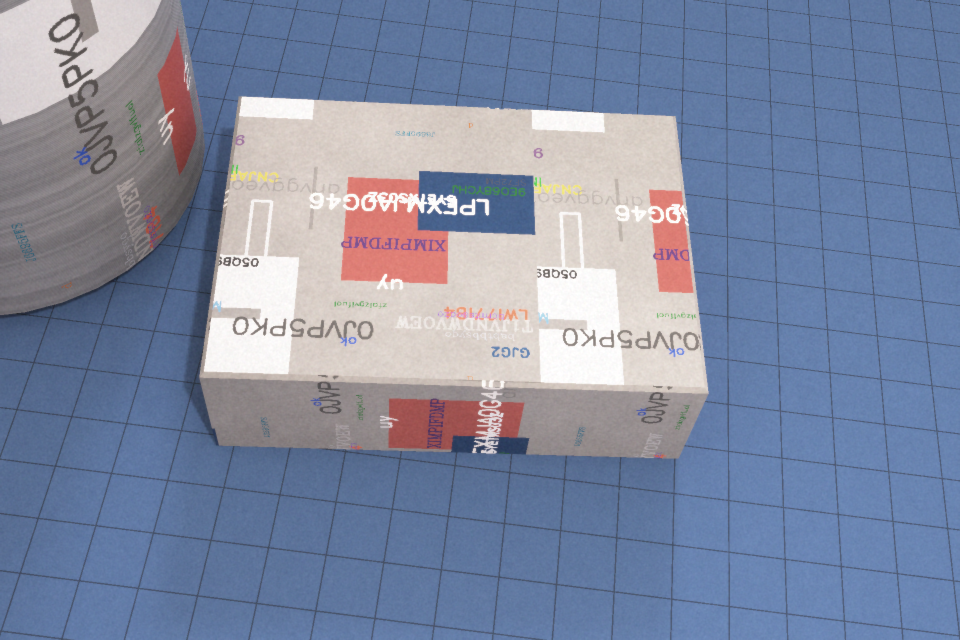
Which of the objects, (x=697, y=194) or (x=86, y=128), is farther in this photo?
(x=697, y=194)

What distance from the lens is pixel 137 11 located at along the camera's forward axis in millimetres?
204

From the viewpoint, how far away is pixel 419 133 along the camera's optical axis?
0.783 feet

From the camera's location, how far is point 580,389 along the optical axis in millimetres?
211

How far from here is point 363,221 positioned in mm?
226

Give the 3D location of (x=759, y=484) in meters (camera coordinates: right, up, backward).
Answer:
(0.053, -0.031, -0.233)

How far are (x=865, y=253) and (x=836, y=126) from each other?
0.120ft

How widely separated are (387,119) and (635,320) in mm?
65

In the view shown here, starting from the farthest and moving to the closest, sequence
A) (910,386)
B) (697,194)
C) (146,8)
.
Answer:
(697,194) → (910,386) → (146,8)

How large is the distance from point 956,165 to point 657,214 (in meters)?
0.09

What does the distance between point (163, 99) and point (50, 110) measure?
2.9cm

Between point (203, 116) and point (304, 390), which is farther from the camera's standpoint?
point (203, 116)

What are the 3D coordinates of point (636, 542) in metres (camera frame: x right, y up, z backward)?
(0.029, -0.041, -0.225)

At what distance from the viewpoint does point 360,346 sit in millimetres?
212

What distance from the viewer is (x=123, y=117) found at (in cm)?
21.4

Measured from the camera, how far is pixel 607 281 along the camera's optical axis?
223 millimetres

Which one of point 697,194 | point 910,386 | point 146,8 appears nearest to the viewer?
point 146,8

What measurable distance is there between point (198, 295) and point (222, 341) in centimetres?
4.0

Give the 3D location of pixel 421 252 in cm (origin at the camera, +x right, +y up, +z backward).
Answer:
(-1.1, 1.2, -22.3)

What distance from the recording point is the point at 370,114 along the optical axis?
0.789 feet

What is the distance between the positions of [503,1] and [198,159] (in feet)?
0.30

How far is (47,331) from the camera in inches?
9.46
